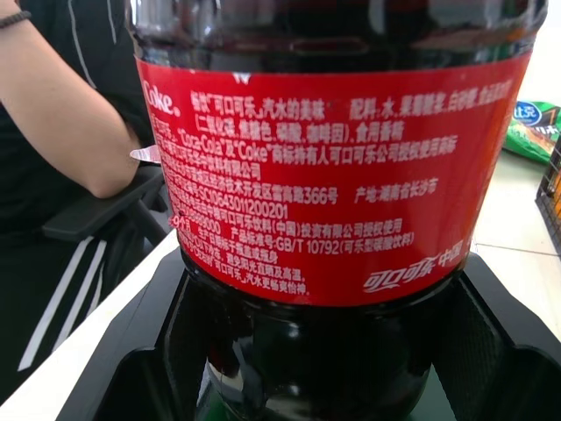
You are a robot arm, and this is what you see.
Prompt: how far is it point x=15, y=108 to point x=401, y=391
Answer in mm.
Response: 452

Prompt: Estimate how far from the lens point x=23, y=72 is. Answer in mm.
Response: 354

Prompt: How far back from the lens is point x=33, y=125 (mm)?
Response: 386

